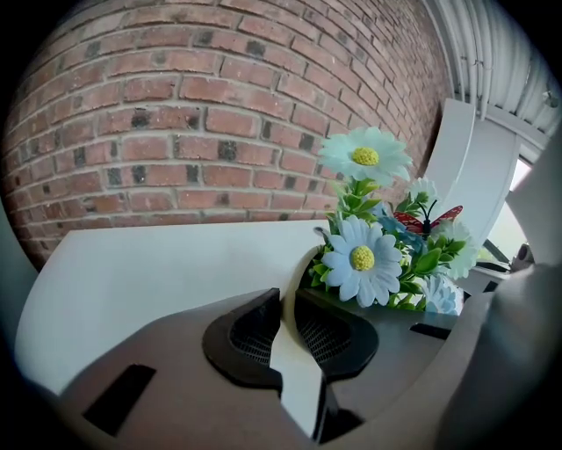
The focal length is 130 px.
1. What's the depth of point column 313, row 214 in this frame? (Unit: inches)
19.1 inches
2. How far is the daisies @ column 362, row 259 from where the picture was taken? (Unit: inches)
3.7 inches
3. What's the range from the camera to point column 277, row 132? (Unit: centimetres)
27.1 centimetres
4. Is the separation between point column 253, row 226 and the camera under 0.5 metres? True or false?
true
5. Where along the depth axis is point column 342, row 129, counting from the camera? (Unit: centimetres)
33.1 centimetres
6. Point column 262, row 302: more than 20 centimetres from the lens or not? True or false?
false
